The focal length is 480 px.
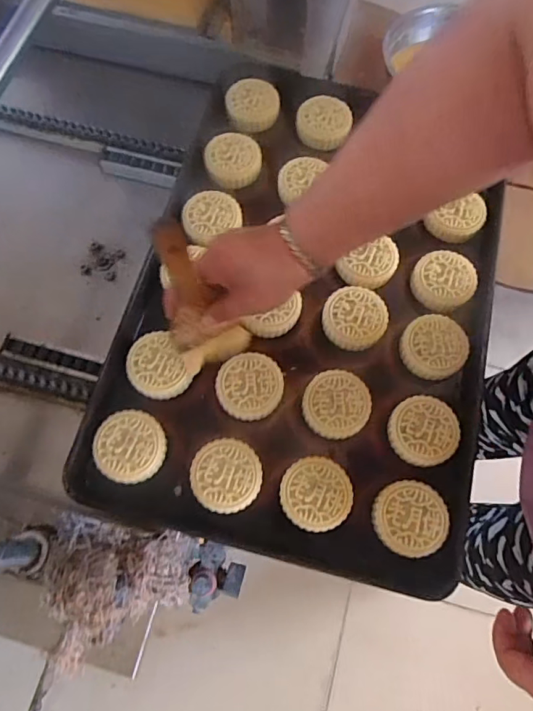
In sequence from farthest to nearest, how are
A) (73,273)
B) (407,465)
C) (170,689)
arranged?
(170,689)
(73,273)
(407,465)

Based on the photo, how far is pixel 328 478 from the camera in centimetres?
48.4

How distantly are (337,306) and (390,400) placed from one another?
0.396 ft

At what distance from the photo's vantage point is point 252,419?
20.39 inches

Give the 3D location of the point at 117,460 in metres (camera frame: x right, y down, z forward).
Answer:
(-0.151, 0.106, 0.485)

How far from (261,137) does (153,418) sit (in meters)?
0.404

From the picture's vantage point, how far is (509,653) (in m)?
0.400

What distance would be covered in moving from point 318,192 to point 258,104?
342 mm

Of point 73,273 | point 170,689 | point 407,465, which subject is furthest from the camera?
point 170,689

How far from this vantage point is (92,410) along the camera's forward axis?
1.662 ft

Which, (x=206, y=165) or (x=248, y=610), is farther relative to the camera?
(x=248, y=610)

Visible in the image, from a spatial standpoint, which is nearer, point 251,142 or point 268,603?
point 251,142

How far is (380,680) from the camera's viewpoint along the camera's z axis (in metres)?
1.057

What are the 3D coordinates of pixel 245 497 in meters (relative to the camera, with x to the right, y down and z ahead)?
(-0.021, 0.141, 0.478)

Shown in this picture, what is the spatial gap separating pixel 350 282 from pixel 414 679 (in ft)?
3.172

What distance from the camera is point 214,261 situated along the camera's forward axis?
0.401 metres

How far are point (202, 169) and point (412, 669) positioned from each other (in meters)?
1.112

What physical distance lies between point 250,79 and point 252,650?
110.6 centimetres

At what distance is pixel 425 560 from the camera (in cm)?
46.7

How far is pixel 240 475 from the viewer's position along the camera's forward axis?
1.585 ft

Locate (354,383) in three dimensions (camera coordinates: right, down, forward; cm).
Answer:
(9.5, 3.0, 51.6)

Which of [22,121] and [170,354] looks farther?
[22,121]

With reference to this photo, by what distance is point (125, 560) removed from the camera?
0.471m
